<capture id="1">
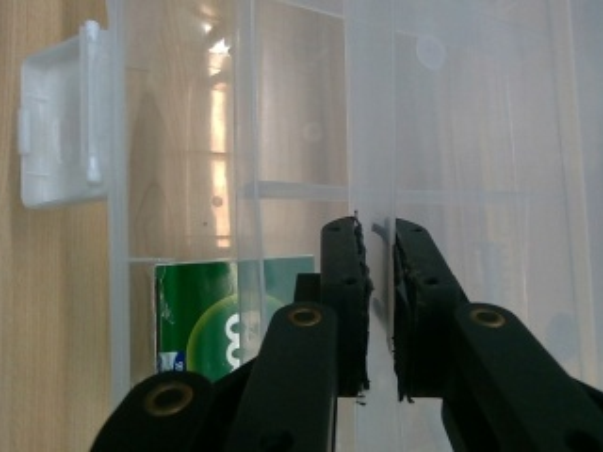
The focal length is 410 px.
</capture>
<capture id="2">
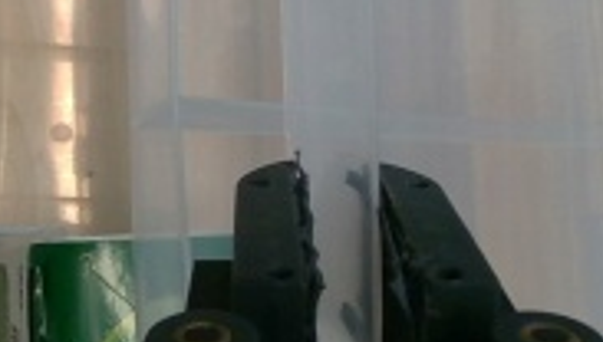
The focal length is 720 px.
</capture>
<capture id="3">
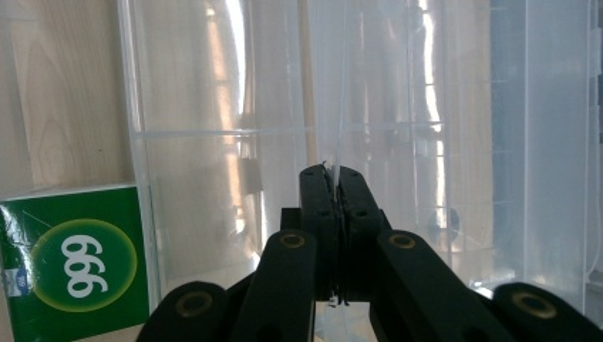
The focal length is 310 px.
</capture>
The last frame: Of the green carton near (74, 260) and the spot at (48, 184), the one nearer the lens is the green carton near (74, 260).
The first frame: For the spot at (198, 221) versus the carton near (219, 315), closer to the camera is the carton near (219, 315).
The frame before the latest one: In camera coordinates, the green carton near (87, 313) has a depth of 6.6 inches.
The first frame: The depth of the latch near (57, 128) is 7.4 inches.
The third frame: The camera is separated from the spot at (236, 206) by 11.0 inches.
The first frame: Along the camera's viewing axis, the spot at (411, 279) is 3.2 inches out.
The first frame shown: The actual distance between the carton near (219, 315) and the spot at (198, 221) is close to 3.7 inches.
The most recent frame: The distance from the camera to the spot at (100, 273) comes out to 6.9 inches.
